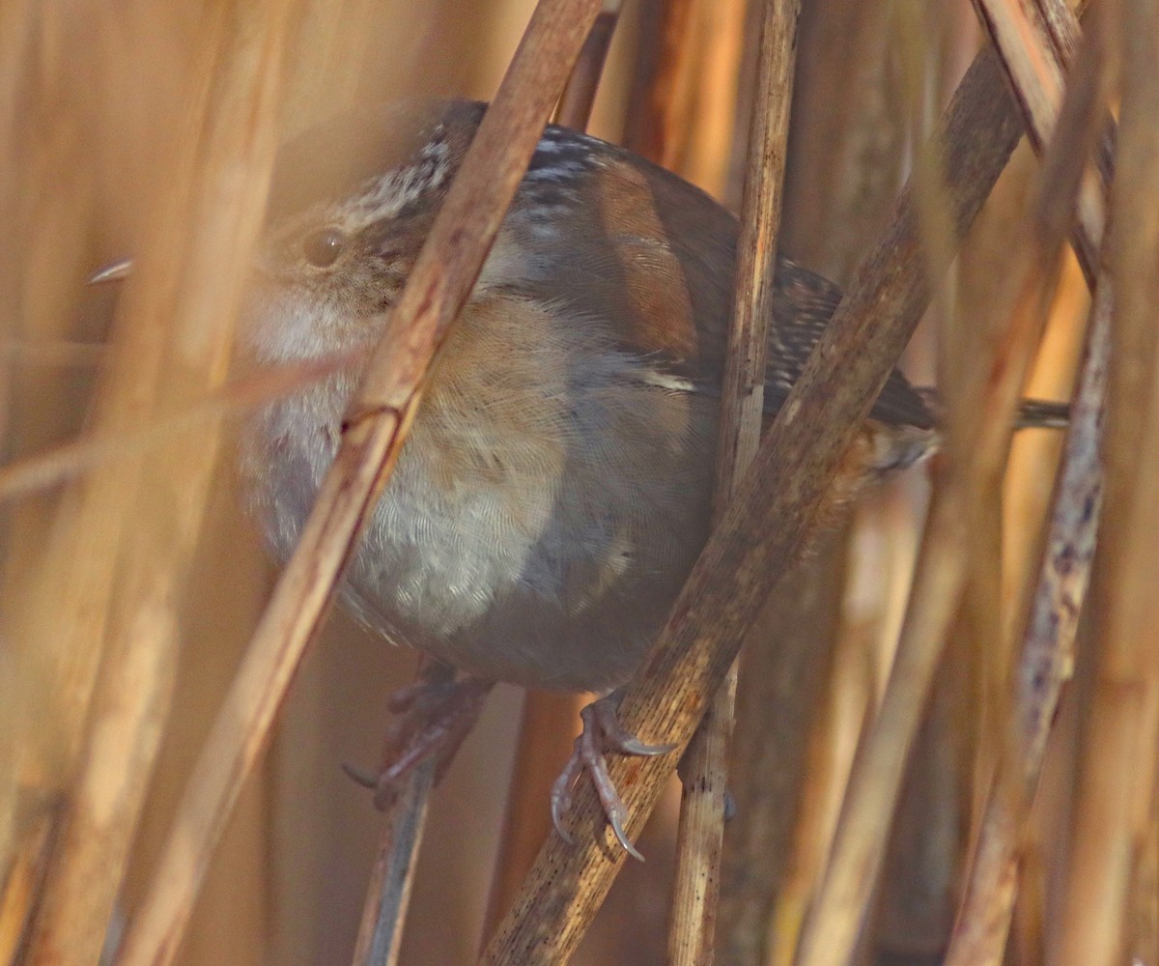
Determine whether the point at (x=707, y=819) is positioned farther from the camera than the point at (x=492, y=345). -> No.
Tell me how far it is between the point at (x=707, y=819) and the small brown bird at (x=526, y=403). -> 4.5 cm.
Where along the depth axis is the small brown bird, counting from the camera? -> 17.9 cm.
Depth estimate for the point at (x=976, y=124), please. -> 14.6 cm.
